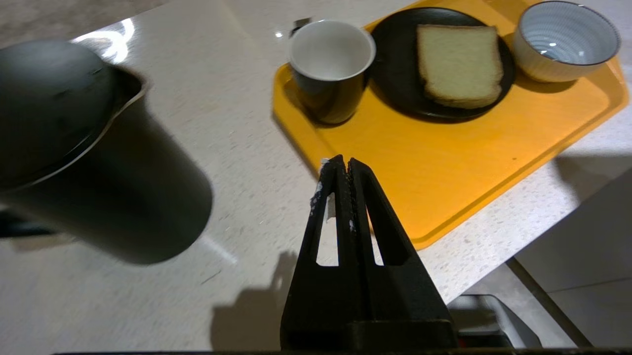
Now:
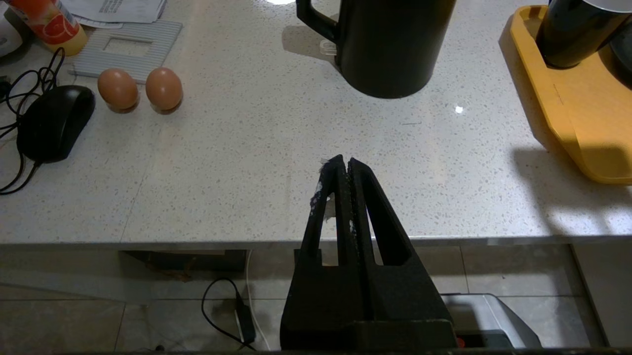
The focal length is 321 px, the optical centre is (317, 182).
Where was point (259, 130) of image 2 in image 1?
[108, 276]
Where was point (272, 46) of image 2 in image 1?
hidden
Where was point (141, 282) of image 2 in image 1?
out of view
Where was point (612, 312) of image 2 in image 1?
[568, 283]
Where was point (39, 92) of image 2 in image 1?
out of view
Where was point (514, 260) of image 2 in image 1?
hidden
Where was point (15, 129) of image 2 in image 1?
out of view
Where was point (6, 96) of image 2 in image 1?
out of view
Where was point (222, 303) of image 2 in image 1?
out of view
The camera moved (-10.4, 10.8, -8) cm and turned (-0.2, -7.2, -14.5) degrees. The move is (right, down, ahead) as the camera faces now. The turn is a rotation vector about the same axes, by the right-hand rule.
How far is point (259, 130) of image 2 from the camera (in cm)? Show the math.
In image 1: (108, 276)
Lens distortion: small
Without the rotation = (108, 276) rotated by (0.2, 7.2, 14.5) degrees = (146, 222)
Shift in x = 146 - 259 = -113 px
Pixels from centre = 146 - 317 = -171 px
Depth = (focal length * move right - pixels from centre * move ahead) / shift = (321 * (-10.4) - (-171) * (-8)) / (-113) = (-3338.4 - 1368) / (-113) = -4706.4 / (-113) = 41.6 cm
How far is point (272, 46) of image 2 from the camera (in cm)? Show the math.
In image 1: hidden, so can't triangulate
Estimated depth: about 47.4 cm
